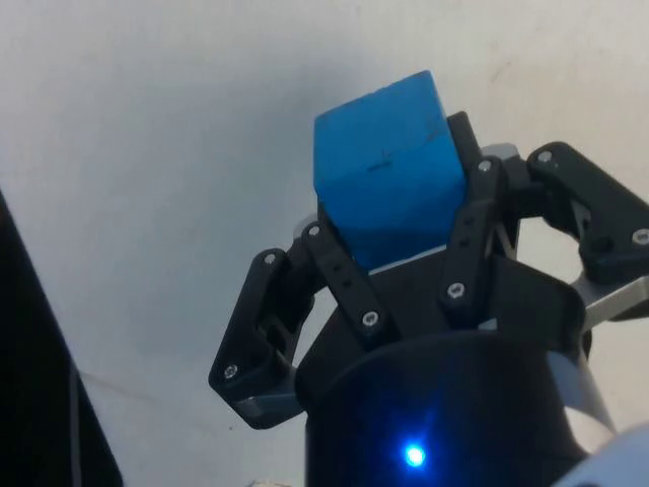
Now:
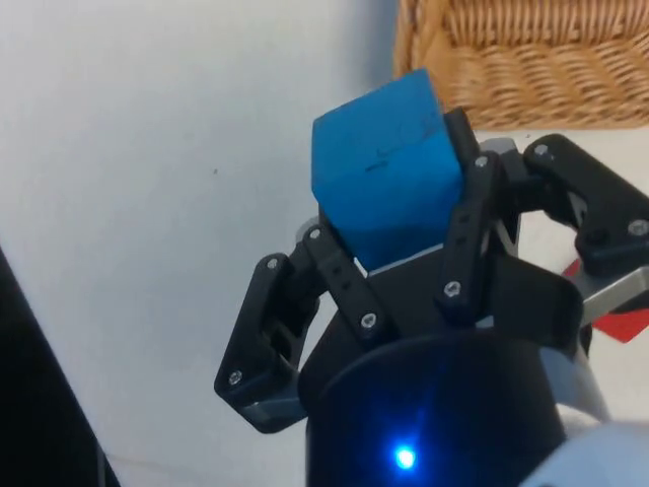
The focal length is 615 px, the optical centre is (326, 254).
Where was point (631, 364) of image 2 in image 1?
out of view
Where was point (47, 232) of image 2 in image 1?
[10, 26]
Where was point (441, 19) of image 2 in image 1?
out of view
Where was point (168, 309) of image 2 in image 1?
[171, 163]
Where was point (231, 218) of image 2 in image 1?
[275, 27]
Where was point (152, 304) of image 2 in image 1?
[150, 153]
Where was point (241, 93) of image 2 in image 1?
out of view
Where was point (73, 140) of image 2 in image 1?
out of view
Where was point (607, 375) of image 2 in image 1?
out of view
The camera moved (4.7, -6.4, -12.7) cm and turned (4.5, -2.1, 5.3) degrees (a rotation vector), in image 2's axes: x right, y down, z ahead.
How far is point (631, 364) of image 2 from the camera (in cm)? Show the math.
Same point in image 1: out of view, so can't triangulate
Estimated depth ≈ 53.4 cm
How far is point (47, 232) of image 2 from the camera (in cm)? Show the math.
Same point in image 1: (10, 26)
Lens distortion: small
Without the rotation = (10, 26) rotated by (-4.5, 2.1, -5.3) degrees = (28, 111)
Disparity in y = 111 − 232 = -121 px
Pixels from centre = 111 − 254 = -143 px
Depth = (focal length × move down − pixels from centre × move ahead) ÷ disparity = (615 × (-6.4) − (-143) × (-12.7)) ÷ (-121) = (-3936 − 1816.1) ÷ (-121) = -5752.1 ÷ (-121) = 47.5 cm
